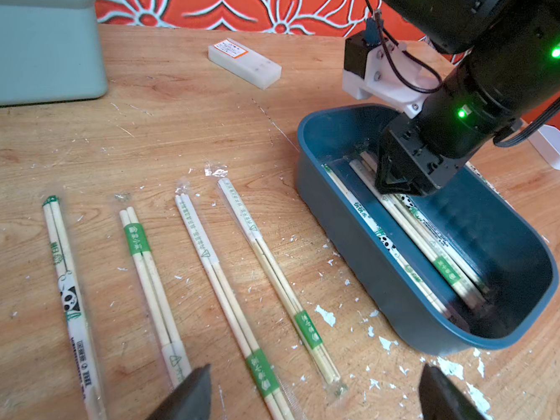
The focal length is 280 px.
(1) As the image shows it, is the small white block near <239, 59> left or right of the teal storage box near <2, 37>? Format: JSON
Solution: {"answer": "right"}
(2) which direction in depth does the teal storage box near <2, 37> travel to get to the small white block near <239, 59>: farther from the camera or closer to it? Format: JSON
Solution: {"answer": "farther"}
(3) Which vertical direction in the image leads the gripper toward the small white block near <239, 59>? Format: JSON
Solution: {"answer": "up"}
